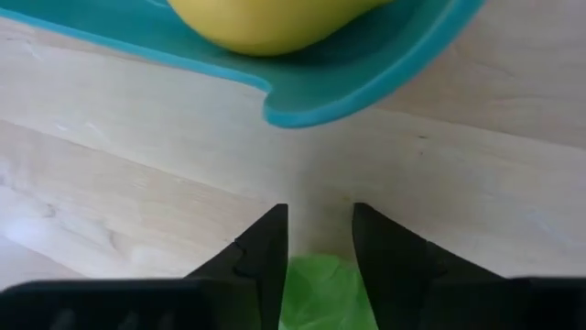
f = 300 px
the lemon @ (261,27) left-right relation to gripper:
left
